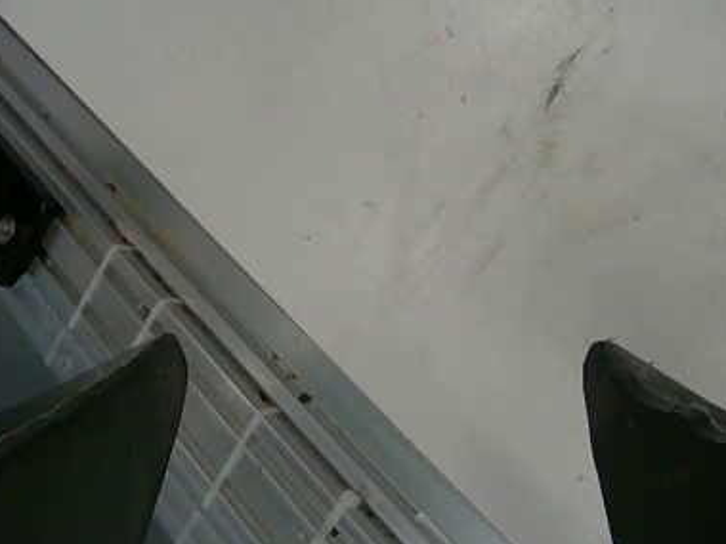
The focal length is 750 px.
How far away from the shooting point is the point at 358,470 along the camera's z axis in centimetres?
34.9

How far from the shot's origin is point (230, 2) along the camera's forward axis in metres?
0.423

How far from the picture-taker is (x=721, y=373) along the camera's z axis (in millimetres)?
261

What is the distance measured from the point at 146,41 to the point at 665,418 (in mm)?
430

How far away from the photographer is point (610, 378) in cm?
12.9

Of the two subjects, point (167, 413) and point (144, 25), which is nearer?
point (167, 413)

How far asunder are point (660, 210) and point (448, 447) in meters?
0.132

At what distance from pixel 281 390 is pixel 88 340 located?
15.0 centimetres

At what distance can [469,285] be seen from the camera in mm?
322

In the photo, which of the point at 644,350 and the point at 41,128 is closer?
the point at 644,350

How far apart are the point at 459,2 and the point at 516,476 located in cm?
21.0

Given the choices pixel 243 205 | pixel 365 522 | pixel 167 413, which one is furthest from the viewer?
pixel 243 205

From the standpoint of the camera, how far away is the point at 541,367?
0.300 meters

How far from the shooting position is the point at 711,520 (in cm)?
8.4

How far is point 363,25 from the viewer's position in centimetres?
36.8

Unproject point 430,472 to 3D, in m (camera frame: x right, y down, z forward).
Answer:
(0.030, 0.088, 0.326)

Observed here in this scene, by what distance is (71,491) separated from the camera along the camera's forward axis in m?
0.104

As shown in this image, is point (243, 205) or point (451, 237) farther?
point (243, 205)

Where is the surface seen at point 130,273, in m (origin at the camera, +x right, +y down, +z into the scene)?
(-0.136, 0.001, 0.450)

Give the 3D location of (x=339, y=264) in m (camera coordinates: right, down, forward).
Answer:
(-0.011, -0.004, 0.362)

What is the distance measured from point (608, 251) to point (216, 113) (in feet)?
0.766

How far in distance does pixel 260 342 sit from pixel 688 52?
243mm

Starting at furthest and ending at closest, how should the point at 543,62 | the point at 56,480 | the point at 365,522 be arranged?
the point at 365,522, the point at 543,62, the point at 56,480
